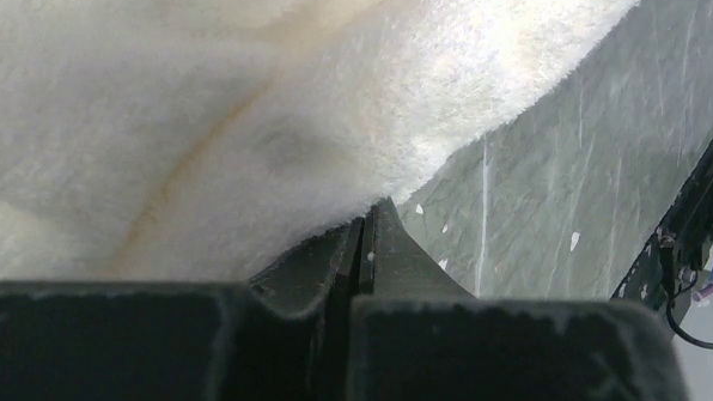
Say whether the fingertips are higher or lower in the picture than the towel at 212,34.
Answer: Lower
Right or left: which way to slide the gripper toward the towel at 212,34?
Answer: Left
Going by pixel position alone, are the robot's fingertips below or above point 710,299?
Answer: Above
